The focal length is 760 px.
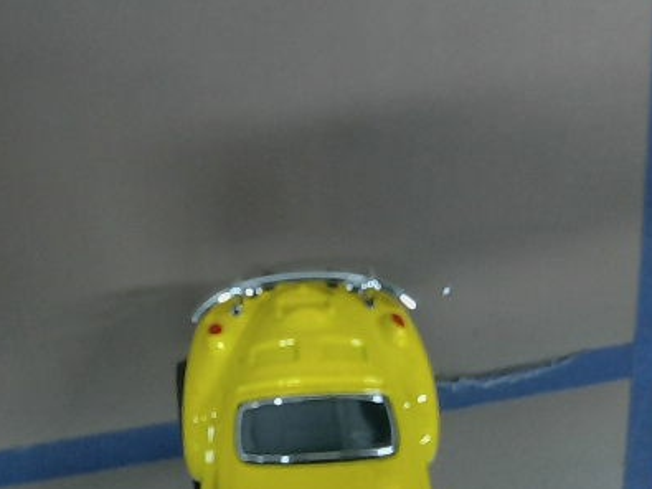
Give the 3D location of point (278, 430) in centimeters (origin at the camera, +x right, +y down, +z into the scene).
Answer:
(-0.8, 3.2, 13.0)

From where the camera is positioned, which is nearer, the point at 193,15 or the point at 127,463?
the point at 193,15

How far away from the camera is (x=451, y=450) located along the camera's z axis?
196 millimetres

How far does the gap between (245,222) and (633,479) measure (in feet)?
0.427

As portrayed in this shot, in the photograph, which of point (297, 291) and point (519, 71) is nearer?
point (297, 291)

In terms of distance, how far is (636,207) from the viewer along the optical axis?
0.187m

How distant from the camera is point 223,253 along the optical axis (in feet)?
0.548

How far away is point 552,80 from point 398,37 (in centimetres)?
3.6

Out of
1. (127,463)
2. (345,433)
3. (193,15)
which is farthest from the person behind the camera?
(127,463)

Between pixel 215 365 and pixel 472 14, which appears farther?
pixel 472 14

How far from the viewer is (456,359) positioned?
0.618 feet

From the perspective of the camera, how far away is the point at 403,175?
0.172 meters

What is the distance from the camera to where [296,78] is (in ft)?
0.525

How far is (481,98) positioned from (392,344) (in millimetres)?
61

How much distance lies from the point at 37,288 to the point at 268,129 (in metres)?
0.060

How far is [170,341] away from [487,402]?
8.1cm

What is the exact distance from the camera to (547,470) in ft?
0.671

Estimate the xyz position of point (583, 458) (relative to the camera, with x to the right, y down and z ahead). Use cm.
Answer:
(6.8, 5.7, 20.6)

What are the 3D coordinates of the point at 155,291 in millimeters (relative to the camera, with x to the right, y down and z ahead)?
(-38, 10, 166)

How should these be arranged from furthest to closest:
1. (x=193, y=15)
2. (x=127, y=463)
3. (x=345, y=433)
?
(x=127, y=463), (x=193, y=15), (x=345, y=433)

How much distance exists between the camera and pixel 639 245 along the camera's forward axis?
0.624ft

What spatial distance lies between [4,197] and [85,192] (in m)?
0.016

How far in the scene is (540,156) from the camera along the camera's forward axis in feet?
0.583
